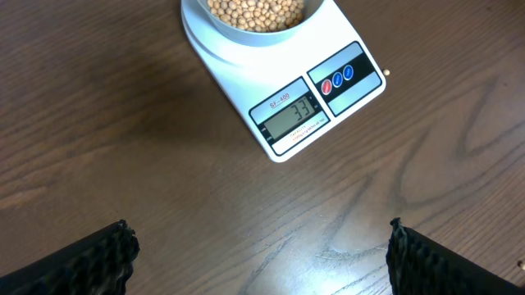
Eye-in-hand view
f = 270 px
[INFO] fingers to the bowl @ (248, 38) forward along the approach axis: 16 cm
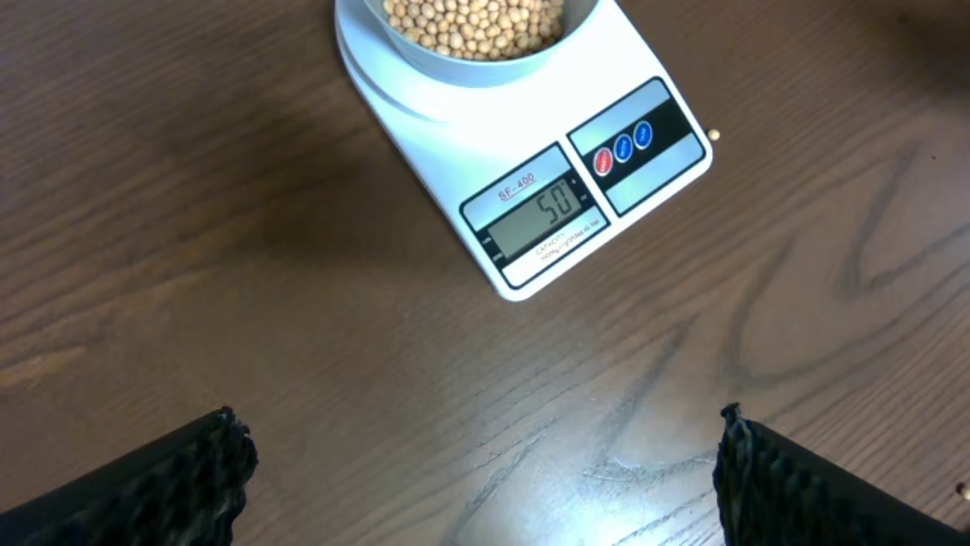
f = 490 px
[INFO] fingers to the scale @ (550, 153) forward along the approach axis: 20 cm
